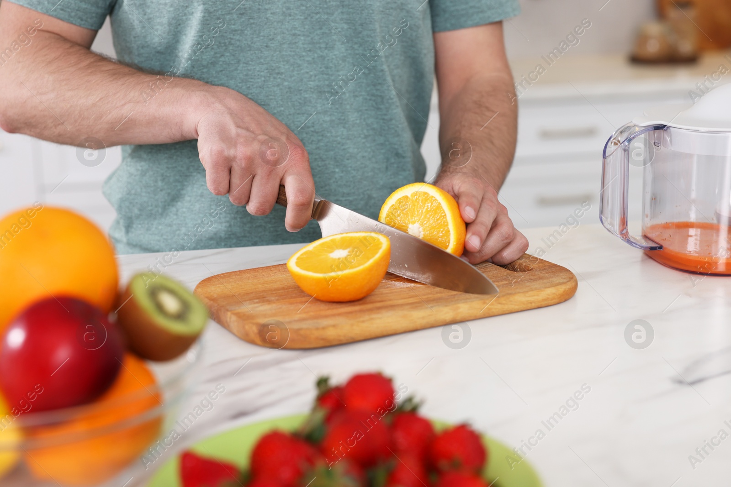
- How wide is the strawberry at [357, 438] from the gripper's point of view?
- About 3.4 cm.
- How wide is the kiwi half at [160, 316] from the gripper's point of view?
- About 4.8 cm.
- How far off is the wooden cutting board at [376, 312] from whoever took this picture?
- About 75.2 cm from the camera.
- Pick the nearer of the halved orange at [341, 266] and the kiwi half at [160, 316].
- That would be the kiwi half.
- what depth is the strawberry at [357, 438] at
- It's 51.2 cm away.
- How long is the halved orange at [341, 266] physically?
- Estimated 7.8 cm.
